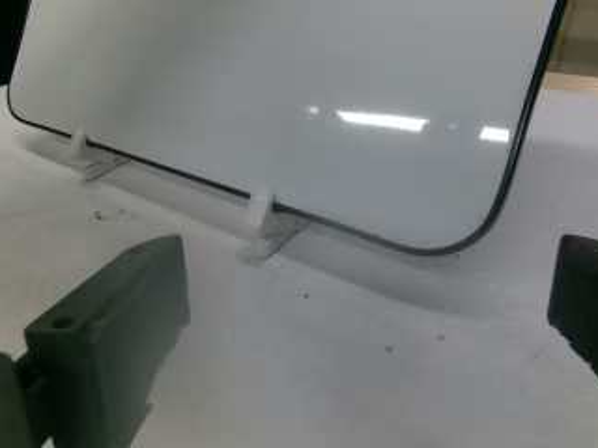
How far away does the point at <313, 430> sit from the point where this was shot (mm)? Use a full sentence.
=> From the lens, the point at <313, 430> is about 144 millimeters away.
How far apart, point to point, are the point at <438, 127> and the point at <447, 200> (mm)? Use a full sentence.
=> The point at <438, 127> and the point at <447, 200> are 30 millimeters apart.
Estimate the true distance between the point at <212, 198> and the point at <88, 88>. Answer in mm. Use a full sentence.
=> A straight line from the point at <212, 198> to the point at <88, 88> would be 124 millimeters long.
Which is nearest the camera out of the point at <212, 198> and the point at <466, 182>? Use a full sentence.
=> Comparing the point at <212, 198> with the point at <466, 182>, the nearer to the camera is the point at <466, 182>.
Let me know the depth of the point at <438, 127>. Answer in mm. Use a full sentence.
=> The point at <438, 127> lies at roughly 163 millimeters from the camera.
